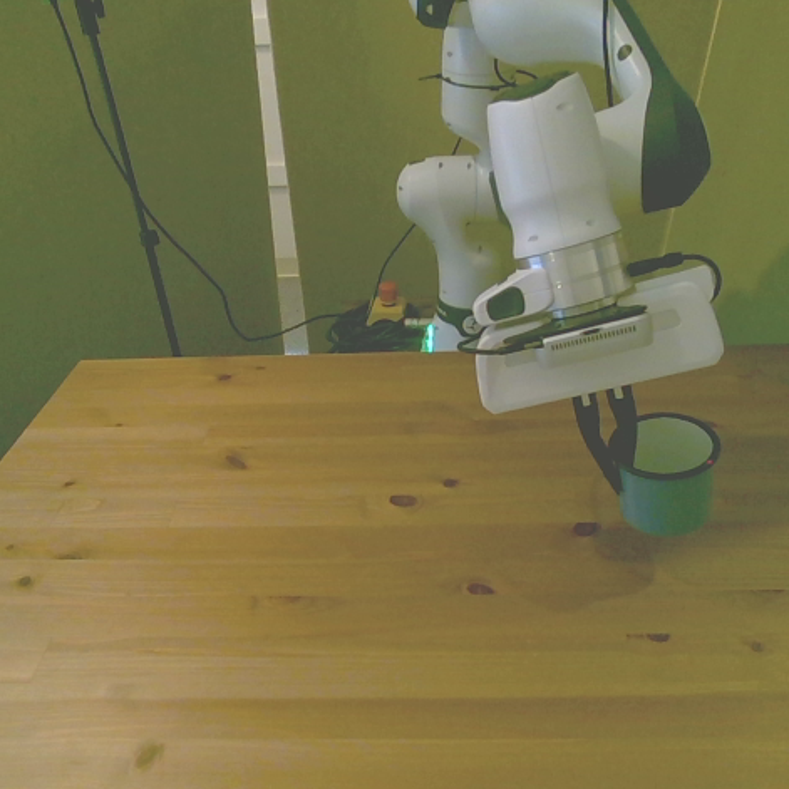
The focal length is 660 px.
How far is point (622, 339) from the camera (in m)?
0.544
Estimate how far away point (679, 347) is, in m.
0.536
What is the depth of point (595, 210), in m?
0.507
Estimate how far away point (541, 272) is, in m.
0.522
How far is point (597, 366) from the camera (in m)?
0.554
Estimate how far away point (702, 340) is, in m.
0.531
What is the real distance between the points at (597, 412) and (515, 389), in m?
0.074
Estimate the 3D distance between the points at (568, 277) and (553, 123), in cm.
11.3
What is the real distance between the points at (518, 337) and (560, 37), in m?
0.326
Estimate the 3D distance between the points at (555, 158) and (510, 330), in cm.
13.7
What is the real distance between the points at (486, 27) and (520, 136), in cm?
25.9
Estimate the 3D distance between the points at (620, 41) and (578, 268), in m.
0.250
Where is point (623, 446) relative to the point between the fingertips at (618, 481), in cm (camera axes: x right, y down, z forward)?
-0.4, -3.3, -2.1
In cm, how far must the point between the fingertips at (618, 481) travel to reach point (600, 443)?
4.6
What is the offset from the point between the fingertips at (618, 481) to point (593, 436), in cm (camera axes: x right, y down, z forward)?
-2.9, -4.2, -1.9
